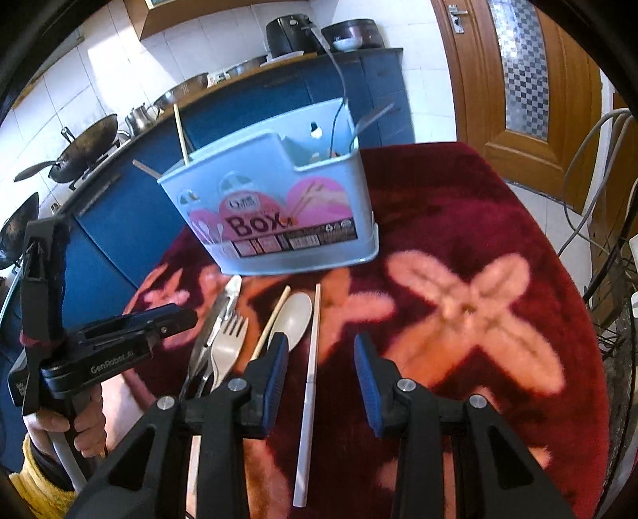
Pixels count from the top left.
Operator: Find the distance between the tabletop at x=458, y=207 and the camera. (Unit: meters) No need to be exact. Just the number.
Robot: 0.24
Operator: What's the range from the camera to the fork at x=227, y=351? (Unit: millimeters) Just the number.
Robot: 189
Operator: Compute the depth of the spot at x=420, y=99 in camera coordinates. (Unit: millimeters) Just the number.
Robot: 1079
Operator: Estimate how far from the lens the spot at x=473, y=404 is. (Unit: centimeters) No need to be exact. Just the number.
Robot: 6
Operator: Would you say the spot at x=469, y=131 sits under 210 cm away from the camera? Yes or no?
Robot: yes
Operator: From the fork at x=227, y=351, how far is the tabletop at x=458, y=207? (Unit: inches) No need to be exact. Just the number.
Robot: 11
